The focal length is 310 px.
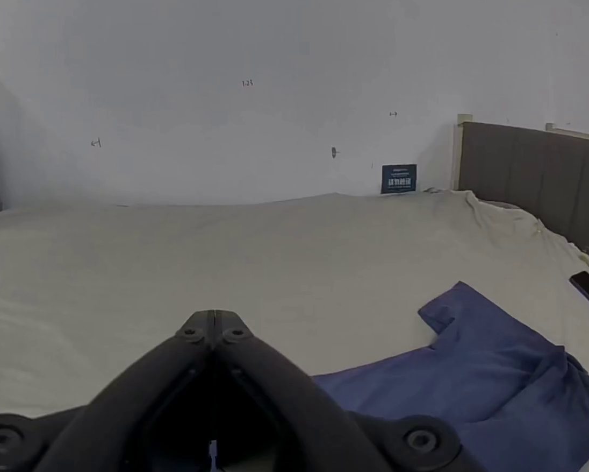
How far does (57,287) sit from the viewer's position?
0.504 metres

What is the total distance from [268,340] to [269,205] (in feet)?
2.272

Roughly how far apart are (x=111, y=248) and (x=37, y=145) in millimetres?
804

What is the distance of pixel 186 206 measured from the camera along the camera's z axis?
1.079 m

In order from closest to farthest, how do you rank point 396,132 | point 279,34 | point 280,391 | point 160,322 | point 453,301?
point 280,391 → point 160,322 → point 453,301 → point 279,34 → point 396,132

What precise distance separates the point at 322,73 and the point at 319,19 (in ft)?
0.735

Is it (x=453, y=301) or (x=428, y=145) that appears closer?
(x=453, y=301)

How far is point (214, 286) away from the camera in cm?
59.8

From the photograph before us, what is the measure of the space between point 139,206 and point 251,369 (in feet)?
3.684

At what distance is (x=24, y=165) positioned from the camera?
97.0 centimetres

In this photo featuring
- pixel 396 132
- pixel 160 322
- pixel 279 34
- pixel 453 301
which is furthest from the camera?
pixel 396 132

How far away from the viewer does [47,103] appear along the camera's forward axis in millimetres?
894

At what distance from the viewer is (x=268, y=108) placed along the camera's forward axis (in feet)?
3.598

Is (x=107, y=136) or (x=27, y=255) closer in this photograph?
(x=27, y=255)

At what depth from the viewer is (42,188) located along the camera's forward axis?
40.53 inches

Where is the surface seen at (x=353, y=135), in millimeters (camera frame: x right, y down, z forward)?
(253, -397, 1200)

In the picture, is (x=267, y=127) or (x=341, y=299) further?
(x=267, y=127)

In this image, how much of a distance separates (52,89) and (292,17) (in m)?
1.058

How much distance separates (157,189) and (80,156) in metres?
0.379

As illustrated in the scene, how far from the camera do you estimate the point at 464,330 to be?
487 millimetres

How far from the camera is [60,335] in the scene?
390 mm

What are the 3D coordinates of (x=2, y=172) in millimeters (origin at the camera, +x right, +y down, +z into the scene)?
(-1364, -248, 954)

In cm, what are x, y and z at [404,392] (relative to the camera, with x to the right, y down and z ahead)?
(16.2, 21.7, 38.4)
